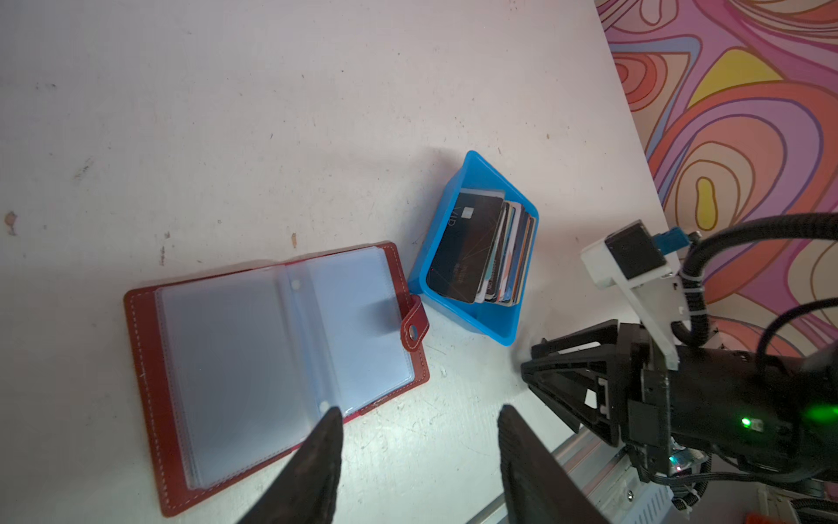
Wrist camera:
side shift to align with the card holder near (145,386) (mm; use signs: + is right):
-136
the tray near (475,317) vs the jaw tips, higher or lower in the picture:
higher
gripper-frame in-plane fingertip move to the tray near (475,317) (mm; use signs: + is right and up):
[45, -54]
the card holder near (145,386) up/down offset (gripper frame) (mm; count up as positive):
-31
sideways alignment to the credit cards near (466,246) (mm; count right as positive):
39
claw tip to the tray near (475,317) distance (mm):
142
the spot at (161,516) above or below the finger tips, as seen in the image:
below
